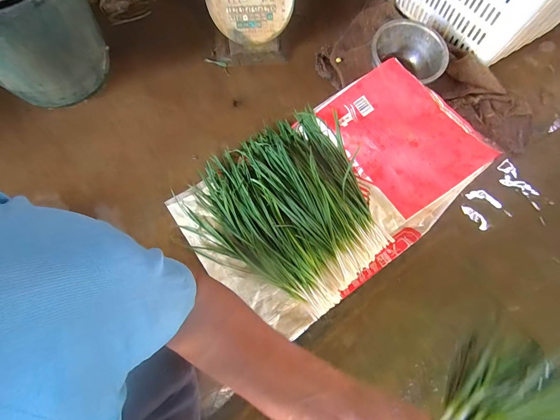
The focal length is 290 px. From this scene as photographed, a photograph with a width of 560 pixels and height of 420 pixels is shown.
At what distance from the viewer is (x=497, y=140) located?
2.814ft

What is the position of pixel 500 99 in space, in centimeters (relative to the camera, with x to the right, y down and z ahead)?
(67.3, -33.6, 87.9)

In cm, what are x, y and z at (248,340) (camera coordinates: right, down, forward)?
(-3.2, 13.0, 28.8)

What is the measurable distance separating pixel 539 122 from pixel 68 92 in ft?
4.498

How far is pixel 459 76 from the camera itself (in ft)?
2.892

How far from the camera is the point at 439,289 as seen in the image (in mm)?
744

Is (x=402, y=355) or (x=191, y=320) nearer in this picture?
(x=191, y=320)

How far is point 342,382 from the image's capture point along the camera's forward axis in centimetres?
25.6

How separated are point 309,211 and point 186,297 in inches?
16.48

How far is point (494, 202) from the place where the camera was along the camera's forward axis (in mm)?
837

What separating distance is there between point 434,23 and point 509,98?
0.349m

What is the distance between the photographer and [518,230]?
82.6cm

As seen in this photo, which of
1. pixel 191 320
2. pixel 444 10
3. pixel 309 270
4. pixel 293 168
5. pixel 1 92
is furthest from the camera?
pixel 444 10

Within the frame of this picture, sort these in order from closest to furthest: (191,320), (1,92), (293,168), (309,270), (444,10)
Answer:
1. (191,320)
2. (309,270)
3. (293,168)
4. (1,92)
5. (444,10)

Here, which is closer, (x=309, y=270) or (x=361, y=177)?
(x=309, y=270)

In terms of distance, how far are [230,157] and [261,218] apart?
0.204m

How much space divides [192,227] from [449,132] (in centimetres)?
67.4

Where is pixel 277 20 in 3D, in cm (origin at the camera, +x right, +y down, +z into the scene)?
(-0.7, -56.1, 85.2)

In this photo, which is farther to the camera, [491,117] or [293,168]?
[491,117]

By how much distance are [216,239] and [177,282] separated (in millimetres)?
431

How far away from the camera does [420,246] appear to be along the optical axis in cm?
78.6

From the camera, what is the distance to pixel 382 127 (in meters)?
0.739

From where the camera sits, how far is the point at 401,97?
0.747m
